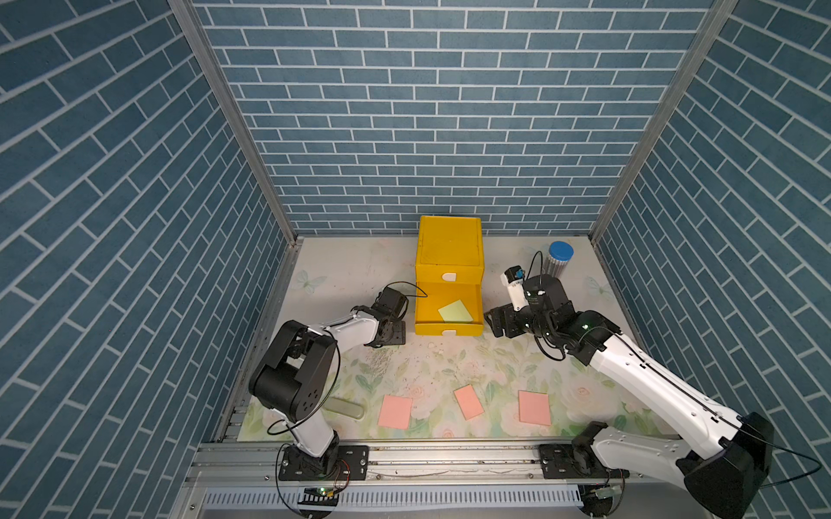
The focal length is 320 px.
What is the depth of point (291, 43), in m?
0.775
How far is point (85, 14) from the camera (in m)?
0.516
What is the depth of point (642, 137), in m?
0.959
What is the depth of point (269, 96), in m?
0.871
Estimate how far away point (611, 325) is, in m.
0.531
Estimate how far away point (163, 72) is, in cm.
67.9
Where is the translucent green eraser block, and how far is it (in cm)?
(355, 411), 80.0 cm
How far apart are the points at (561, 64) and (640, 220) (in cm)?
53.8
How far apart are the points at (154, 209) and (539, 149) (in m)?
0.993
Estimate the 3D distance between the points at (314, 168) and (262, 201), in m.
0.216
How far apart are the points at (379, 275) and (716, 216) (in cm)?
94.0
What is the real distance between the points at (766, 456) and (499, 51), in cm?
90.2
